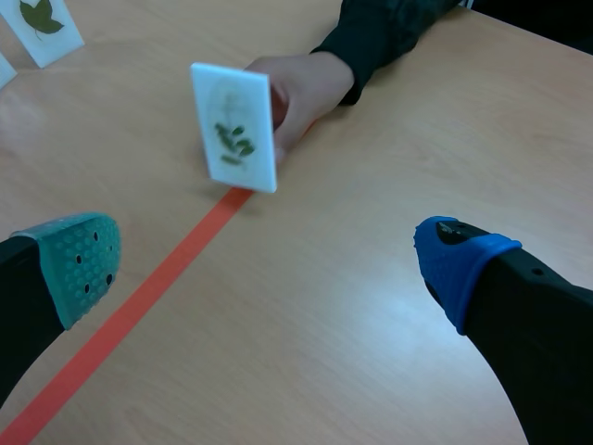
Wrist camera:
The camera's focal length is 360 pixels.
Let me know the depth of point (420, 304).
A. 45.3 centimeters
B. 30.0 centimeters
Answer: B
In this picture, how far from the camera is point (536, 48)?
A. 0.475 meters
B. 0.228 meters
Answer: A
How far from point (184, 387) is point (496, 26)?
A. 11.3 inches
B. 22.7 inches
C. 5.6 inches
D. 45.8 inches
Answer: B
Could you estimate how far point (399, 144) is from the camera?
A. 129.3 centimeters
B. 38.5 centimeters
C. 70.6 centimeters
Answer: B
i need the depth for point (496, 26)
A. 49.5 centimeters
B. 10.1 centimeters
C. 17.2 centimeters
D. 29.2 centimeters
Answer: A
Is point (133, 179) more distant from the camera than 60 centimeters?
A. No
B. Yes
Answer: A
